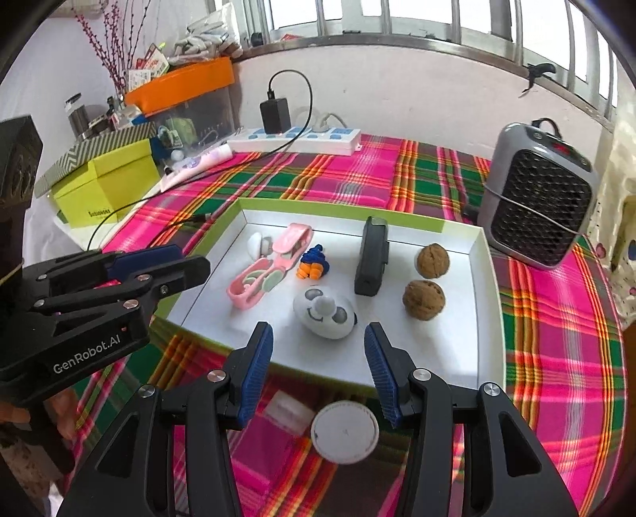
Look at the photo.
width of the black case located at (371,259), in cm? About 2.3 cm
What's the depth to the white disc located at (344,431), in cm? About 10.1 cm
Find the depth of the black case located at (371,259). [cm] About 17.8 cm
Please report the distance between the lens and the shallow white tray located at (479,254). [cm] About 17.7 cm
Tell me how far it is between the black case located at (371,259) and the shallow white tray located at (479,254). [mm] About 99 mm
